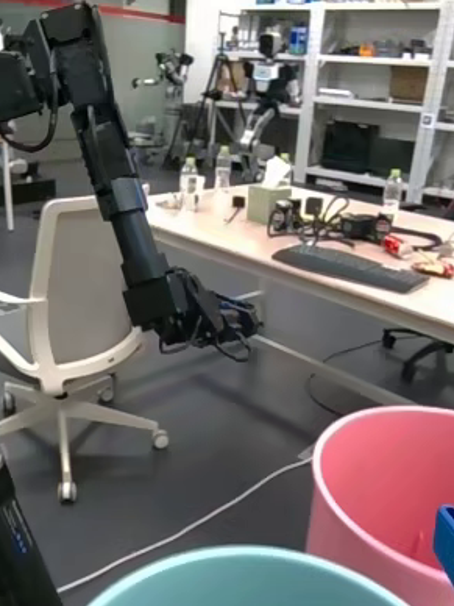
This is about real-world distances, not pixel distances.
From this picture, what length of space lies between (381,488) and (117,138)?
0.337 m

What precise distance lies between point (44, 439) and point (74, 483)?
1.022 ft

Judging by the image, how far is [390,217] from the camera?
2.182 m

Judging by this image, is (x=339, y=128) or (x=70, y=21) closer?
(x=70, y=21)

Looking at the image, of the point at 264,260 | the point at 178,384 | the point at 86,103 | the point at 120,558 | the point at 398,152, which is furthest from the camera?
the point at 398,152

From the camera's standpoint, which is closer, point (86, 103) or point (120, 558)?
point (86, 103)

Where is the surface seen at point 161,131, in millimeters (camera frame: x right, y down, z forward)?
(-839, -2156, 7985)

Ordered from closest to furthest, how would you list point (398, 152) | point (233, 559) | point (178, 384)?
point (233, 559)
point (178, 384)
point (398, 152)

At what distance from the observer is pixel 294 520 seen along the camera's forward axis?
5.966 feet

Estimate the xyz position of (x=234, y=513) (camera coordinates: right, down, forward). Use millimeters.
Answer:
(24, 648, 1842)

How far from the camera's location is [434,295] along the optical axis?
1.647 metres

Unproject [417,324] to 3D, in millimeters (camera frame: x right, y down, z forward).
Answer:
(474, 55, 1544)

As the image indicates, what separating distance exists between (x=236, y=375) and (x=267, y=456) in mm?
647

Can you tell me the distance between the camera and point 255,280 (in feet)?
12.804

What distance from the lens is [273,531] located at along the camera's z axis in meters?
1.770

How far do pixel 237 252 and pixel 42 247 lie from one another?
594 mm

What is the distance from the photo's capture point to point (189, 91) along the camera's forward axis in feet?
27.357

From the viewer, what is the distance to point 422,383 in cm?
282.4

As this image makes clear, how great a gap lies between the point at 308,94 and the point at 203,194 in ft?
17.101

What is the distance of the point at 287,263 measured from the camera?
1822mm

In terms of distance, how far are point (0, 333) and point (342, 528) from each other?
1.849 metres

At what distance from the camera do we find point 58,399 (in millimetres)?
2129
